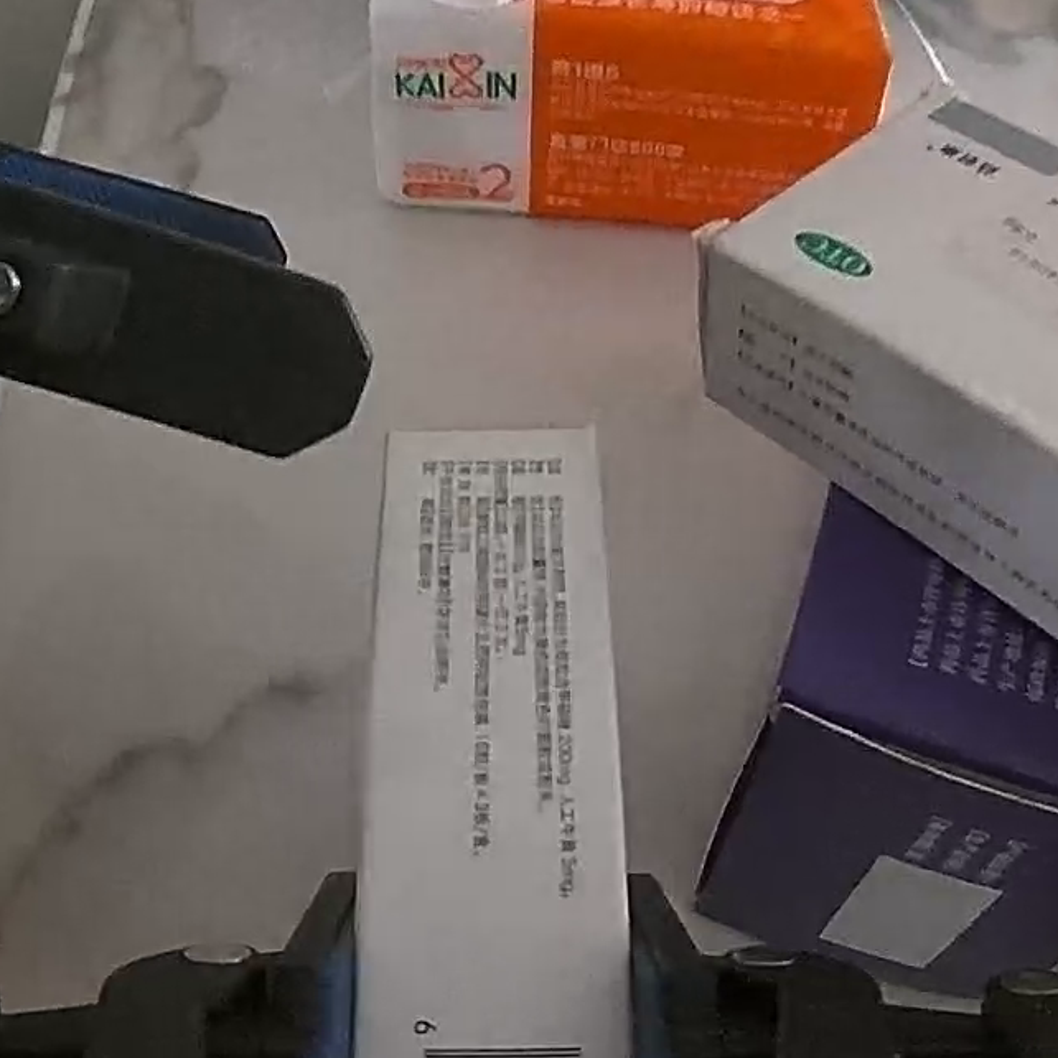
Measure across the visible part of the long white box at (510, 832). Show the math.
Actual span ≈ 2.7 cm
Opposite edges: (360, 832), (625, 832)
Apparent span = 625 - 360 = 265 px
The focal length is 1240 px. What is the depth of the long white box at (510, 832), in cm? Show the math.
Depth = focal length · actual span / apparent span = 1240 · 2.7 / 265 = 12.6 cm
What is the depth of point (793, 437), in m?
0.174
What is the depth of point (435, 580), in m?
0.142
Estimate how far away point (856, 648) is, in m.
0.158
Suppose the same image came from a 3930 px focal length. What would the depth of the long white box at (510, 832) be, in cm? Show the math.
Depth = focal length · actual span / apparent span = 3930 · 2.7 / 265 = 40.0 cm
